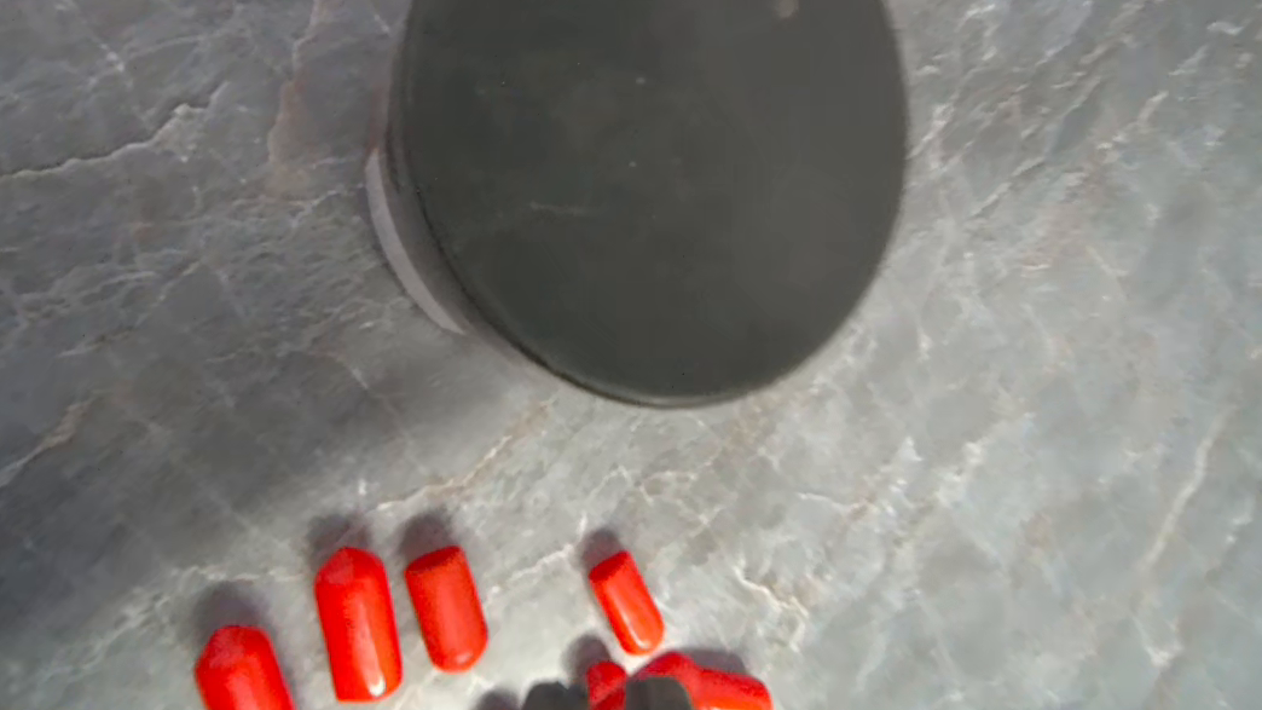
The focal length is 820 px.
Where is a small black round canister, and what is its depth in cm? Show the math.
Pixel: (646, 111)
Edge pixels: (408, 29), (900, 193)
Span in the image = √((900 − 408)² + (193 − 29)²) = 519 px
Physical span ≈ 6.7 cm
Distance from the camera = focal length × physical span / span in the image = 820 × 6.7 / 519 = 10.6 cm
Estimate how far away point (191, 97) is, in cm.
13.7
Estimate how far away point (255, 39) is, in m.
0.140
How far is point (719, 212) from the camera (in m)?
0.102
